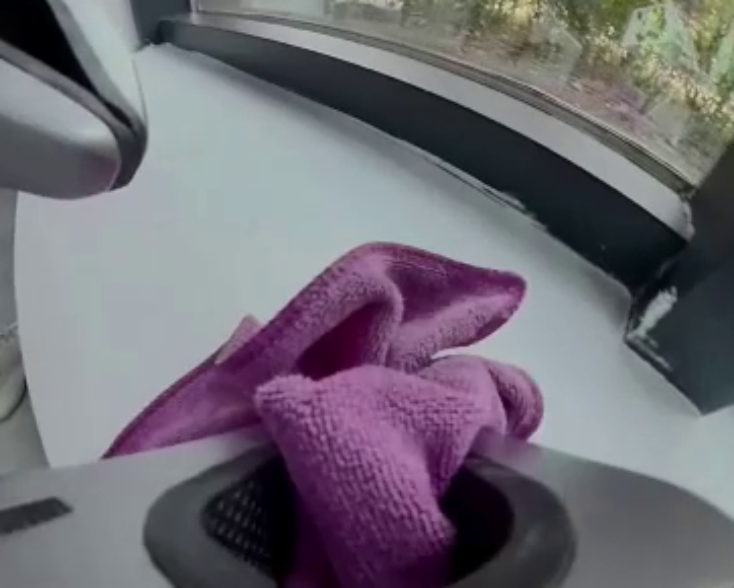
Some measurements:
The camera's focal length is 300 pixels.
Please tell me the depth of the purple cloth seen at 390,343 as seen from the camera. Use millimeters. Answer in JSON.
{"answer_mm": 97}
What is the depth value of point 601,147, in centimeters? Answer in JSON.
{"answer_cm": 16.8}
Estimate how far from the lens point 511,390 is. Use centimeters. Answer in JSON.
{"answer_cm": 9.7}
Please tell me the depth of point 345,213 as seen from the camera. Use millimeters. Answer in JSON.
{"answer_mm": 188}
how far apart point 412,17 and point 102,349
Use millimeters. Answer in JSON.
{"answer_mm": 371}
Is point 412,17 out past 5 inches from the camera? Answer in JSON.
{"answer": true}
